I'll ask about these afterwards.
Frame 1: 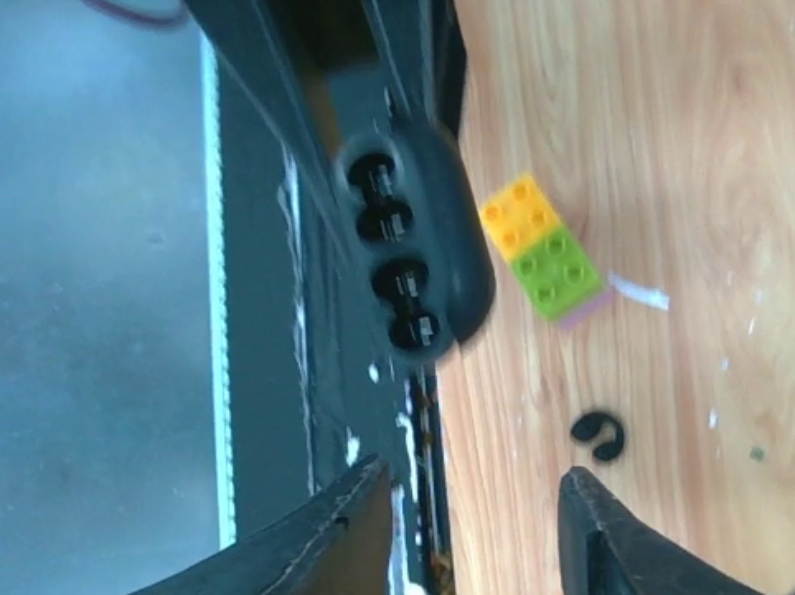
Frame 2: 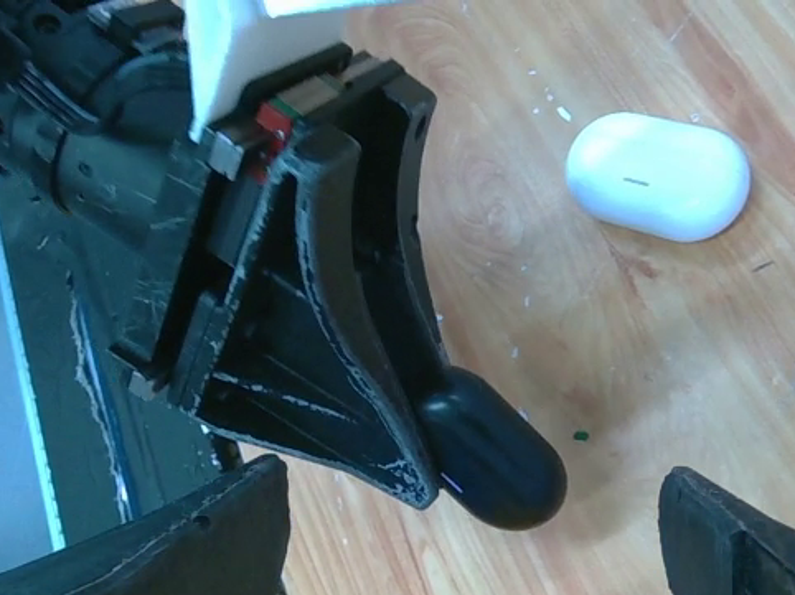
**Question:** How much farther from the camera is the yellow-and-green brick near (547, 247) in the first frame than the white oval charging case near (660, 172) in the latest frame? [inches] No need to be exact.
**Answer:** 3 inches.

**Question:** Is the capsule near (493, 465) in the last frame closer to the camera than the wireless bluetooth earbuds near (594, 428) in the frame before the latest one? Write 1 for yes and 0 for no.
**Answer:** 1

